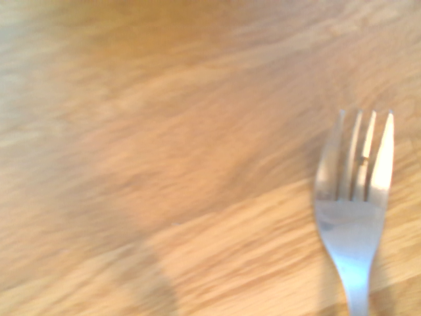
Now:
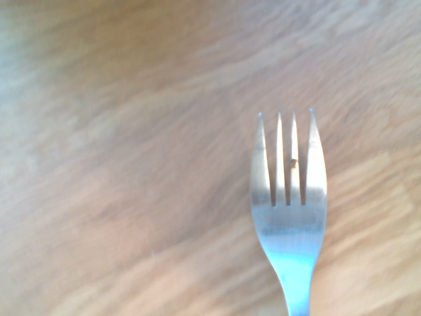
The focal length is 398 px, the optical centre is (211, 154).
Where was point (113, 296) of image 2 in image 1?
[133, 265]
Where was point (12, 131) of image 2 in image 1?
[43, 96]
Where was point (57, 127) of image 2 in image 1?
[88, 95]
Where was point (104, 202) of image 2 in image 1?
[130, 172]
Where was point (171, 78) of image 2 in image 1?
[203, 54]
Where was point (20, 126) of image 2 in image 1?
[51, 91]
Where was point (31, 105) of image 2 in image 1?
[63, 71]
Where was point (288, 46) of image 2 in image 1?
[320, 32]
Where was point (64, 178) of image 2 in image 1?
[91, 145]
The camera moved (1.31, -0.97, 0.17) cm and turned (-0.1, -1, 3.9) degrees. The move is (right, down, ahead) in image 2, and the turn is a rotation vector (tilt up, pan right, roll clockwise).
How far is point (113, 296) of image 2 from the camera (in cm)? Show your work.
Match in image 1: (133, 265)
Lens distortion: small
With the camera's turn undone = (133, 265) rotated by (0.1, 1, -3.9) degrees = (148, 269)
Parallax in x = 148 − 113 = 35 px
Pixels from centre = 148 − 211 = -63 px
Depth = (focal length × move right − pixels from centre × move ahead) ÷ parallax = (398 × 1.31 − (-63) × 0.17) ÷ 35 = (521.38 − (-10.71)) ÷ 35 = 532.09 ÷ 35 = 15.2 cm
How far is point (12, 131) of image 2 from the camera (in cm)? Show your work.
Match in image 1: (43, 96)
Lens distortion: small
With the camera's turn undone = (43, 96) rotated by (0.1, 1, -3.9) degrees = (48, 107)
Parallax in x = 48 − 12 = 36 px
Pixels from centre = 48 − 211 = -163 px
Depth = (focal length × move right − pixels from centre × move ahead) ÷ parallax = (398 × 1.31 − (-163) × 0.17) ÷ 36 = (521.38 − (-27.71)) ÷ 36 = 549.09 ÷ 36 = 15.3 cm
